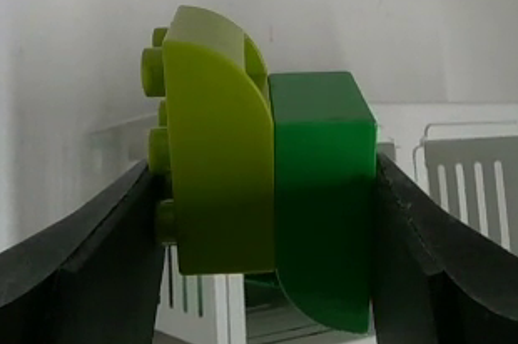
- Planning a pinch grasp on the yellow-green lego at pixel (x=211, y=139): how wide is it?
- 1.0 inches
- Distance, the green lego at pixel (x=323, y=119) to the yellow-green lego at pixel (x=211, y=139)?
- 0.8 inches
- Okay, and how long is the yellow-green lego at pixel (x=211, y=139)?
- 2.1 inches
